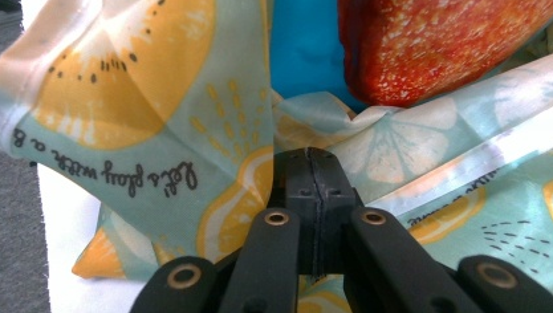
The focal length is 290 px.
Operator: From this vantage point, how far off is the lemon-print bag located at [196, 122]? Use cm.
Robot: 6.9 cm
Operator: What distance separates point [198, 56] from the camera? Use cm.
Robot: 6.3 cm
Operator: Where along the depth axis is point [279, 232], counting from the camera? Use cm.
Robot: 6.7 cm
Operator: How far does point [178, 199] lie from the point of view of this shot? Use cm.
Robot: 7.9 cm
